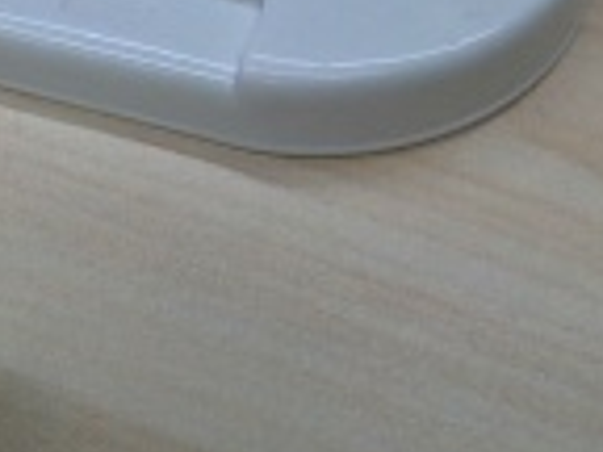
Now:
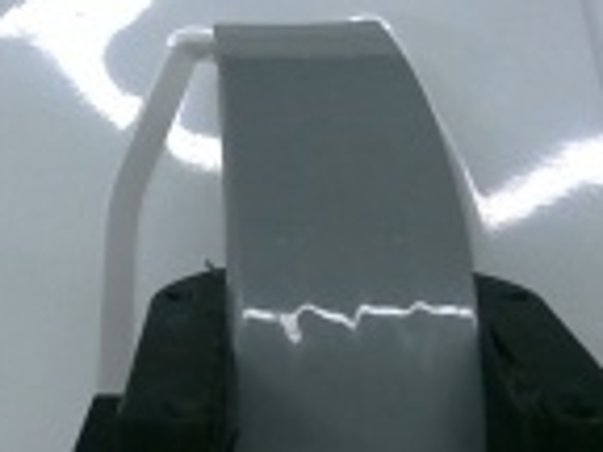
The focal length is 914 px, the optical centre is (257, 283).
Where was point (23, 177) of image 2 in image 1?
out of view
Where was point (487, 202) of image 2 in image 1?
out of view
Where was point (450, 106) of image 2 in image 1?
out of view
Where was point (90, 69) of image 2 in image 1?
out of view
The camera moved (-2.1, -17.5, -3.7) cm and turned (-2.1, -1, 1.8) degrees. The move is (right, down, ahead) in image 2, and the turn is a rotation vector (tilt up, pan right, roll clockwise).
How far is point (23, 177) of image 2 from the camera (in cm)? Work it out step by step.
In image 1: out of view, so can't triangulate
Estimated depth ~ 15.8 cm
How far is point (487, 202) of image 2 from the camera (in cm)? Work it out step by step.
In image 1: out of view, so can't triangulate
Estimated depth ~ 14.1 cm
